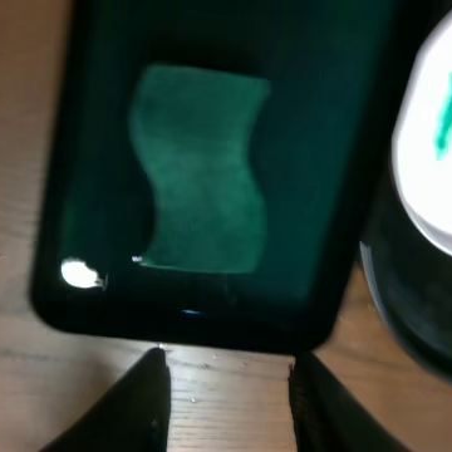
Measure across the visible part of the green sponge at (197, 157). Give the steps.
Actual size ~ 11.3 cm
Opposite edges: (194, 271), (201, 69)
Size in pixels = sqrt((201 - 194)**2 + (271 - 69)**2) = 202 px
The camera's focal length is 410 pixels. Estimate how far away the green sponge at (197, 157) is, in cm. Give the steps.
Distance = focal length * actual size / size in pixels = 410 * 11.3 / 202 = 22.9 cm
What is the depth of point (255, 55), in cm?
24.4
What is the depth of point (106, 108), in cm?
23.4
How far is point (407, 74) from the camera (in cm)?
25.5
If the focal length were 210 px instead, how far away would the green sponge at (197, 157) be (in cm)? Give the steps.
Distance = focal length * actual size / size in pixels = 210 * 11.3 / 202 = 11.7 cm
